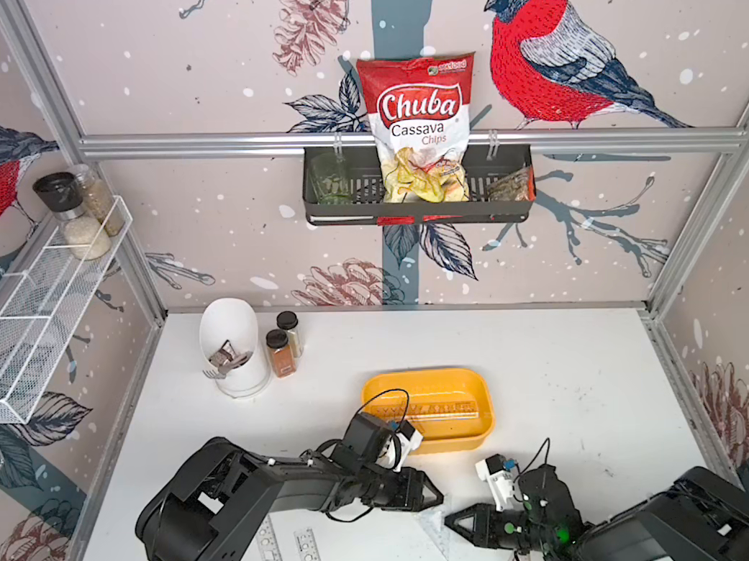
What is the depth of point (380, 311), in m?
1.280
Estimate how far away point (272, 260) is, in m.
1.189
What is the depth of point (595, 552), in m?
0.657
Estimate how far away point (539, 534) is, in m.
0.750
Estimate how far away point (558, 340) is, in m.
1.182
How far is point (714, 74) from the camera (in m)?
0.890
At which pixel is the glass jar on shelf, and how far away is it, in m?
(98, 197), 0.863 m
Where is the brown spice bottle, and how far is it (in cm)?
(283, 355), 105.8 cm
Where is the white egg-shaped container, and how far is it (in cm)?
(229, 329), 101.9 cm
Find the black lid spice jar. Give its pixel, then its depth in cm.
(61, 191), 78.6 cm
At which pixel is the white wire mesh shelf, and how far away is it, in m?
(42, 303), 0.807 m
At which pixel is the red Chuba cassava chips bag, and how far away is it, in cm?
(419, 107), 81.7 cm
